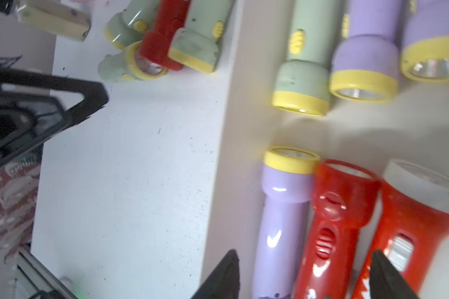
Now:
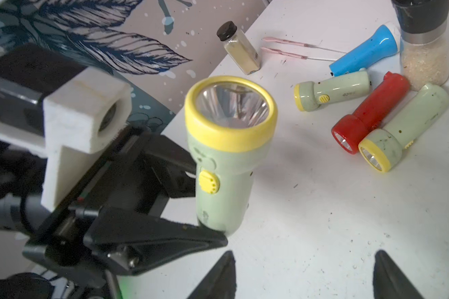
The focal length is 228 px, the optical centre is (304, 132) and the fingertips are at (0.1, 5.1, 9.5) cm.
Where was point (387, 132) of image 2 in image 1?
[183, 28]
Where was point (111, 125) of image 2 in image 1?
out of view
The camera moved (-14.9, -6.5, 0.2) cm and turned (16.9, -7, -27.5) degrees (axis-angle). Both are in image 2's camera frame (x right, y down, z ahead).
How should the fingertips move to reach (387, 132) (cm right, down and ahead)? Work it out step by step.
Same point in image 1: (183, 28)
Lens distortion: small
With the camera's turn undone = (183, 28) rotated by (-16.9, 7, 27.5) degrees = (264, 71)
Shift in x = 264 - 387 = -123 px
Pixels from centre = 264 - 304 = -40 px
Depth = (focal length × move right - pixels from centre × move ahead) / shift = (228 × (-14.9) - (-40) × 0.2) / (-123) = (-3397.2 - (-8)) / (-123) = -3389.2 / (-123) = 27.6 cm
Right of the camera = (x - centre x) × depth / focal length = (387 - 304) × 27.6 / 228 = 10.0 cm
Down from the camera = (y - centre y) × depth / focal length = (132 - 132) × 27.6 / 228 = 0.0 cm
From the fingertips = (right, down, depth) - fingertips = (10.0, 0.0, 27.6) - (0.1, 5.1, 9.5) = (9.9, -5.1, 18.1) cm
Between the fingers? no
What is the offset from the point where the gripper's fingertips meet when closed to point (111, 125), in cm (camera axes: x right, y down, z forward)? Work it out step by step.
Same point in image 1: out of view, so can't triangulate
Estimated depth ≈ 12.2 cm
Right of the camera = (x - centre x) × depth / focal length = (111 - 304) × 12.2 / 228 = -10.3 cm
Down from the camera = (y - centre y) × depth / focal length = (125 - 132) × 12.2 / 228 = -0.4 cm
From the fingertips = (right, down, depth) - fingertips = (-10.3, -0.4, 12.2) - (0.1, 5.1, 9.5) = (-10.4, -5.5, 2.7) cm
Between the fingers? no
